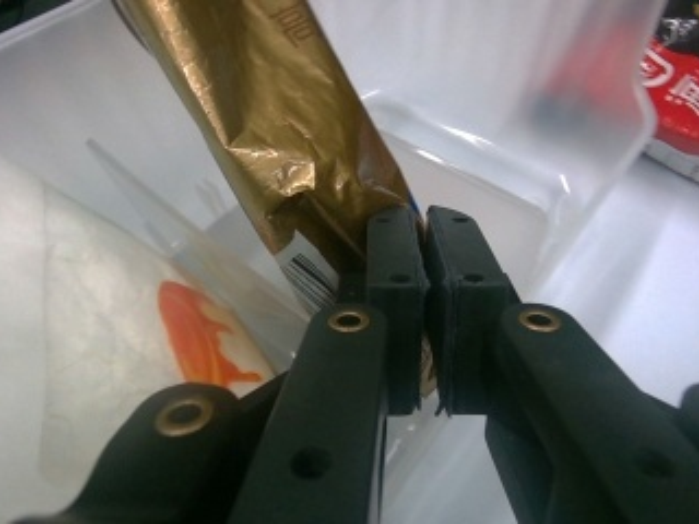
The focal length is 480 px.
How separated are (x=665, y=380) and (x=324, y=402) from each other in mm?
148

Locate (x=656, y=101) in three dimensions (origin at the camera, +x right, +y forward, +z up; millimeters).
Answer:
(130, 190, 68)

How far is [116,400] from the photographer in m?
0.083

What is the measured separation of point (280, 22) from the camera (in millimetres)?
94

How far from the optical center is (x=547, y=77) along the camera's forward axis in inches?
7.20

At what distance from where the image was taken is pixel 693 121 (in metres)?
0.182

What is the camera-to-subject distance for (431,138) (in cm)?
23.1

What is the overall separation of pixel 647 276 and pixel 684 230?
0.106 feet

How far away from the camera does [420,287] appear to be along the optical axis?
0.274 ft

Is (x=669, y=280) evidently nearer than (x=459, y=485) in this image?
No

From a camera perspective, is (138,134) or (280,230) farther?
(138,134)

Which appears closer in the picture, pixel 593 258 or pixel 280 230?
pixel 280 230

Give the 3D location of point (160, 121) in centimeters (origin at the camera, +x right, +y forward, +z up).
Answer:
(-6.8, 17.6, 5.1)

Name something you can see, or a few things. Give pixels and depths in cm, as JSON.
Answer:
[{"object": "gold foil packet", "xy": [274, 118], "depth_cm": 9.6}]

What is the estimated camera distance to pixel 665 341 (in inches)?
6.39

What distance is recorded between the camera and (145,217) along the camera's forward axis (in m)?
0.189

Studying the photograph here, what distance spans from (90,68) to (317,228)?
102mm

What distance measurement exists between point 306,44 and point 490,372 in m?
0.072
